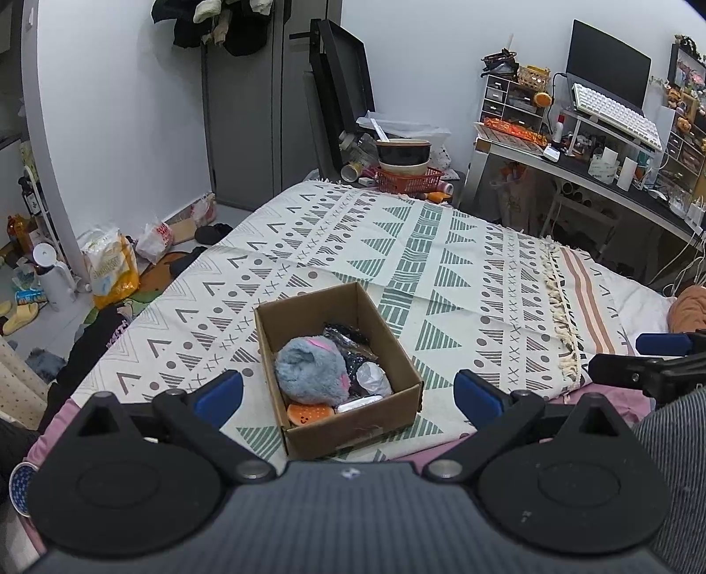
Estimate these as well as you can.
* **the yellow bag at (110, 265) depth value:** 105 cm
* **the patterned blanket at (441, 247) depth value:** 71 cm
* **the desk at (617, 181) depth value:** 70 cm
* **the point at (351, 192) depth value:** 89 cm
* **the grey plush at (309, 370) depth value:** 37 cm
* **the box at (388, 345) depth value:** 41 cm
